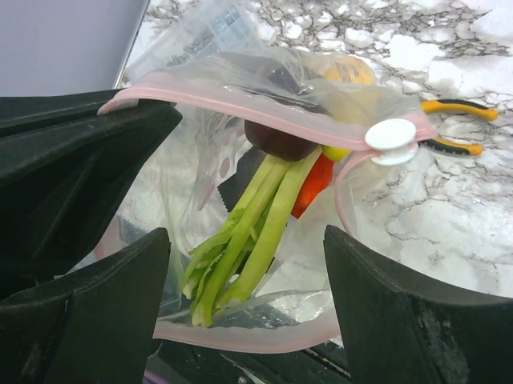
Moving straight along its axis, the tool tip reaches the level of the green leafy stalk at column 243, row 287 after 0.9 cm.
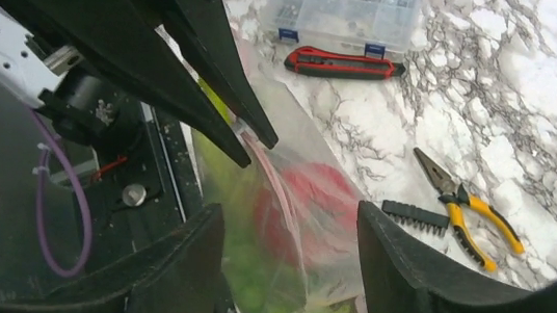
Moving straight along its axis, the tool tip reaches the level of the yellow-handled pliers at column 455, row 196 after 18.6 cm.
